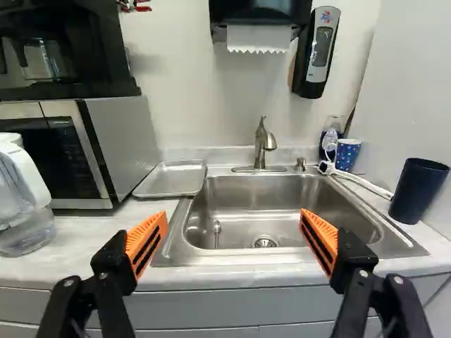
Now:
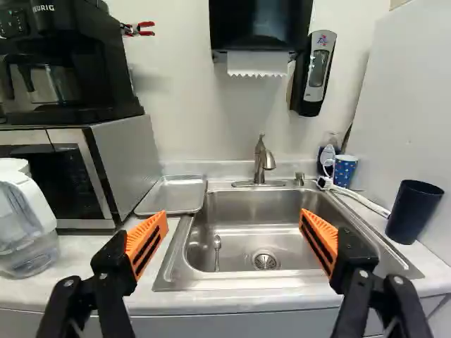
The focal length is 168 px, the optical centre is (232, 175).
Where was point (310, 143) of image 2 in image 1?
[312, 127]
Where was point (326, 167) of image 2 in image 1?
[328, 152]
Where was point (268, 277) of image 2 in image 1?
[269, 253]
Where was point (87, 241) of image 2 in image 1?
[83, 222]
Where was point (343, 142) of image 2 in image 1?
[346, 126]
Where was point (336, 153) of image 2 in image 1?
[338, 136]
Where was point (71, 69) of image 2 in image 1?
[65, 44]
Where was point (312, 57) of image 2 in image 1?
[315, 34]
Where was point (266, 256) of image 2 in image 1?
[266, 241]
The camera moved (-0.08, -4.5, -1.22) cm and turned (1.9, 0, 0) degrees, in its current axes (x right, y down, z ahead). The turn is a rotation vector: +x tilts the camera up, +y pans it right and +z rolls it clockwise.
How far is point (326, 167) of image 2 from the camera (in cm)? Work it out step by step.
Same point in image 1: (328, 152)
Lens distortion: small
With the camera's turn undone = (328, 152) rotated by (-1.9, 0, 0) degrees = (328, 158)
Parallax in y = 158 - 167 = -9 px, too small to triangulate
Depth ~ 80.8 cm
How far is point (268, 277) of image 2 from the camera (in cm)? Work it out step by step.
Same point in image 1: (269, 253)
Lens distortion: small
With the camera's turn undone = (269, 253) rotated by (-1.9, 0, 0) degrees = (270, 260)
Parallax in y = 260 - 277 = -17 px
Pixels from centre = 260 - 175 = 85 px
Depth = (focal length * move down - pixels from centre * move ahead) / parallax = (168 * (-4.5) - 85 * (-1.22)) / (-17) = (-756 - (-103.7)) / (-17) = -652.3 / (-17) = 38.4 cm
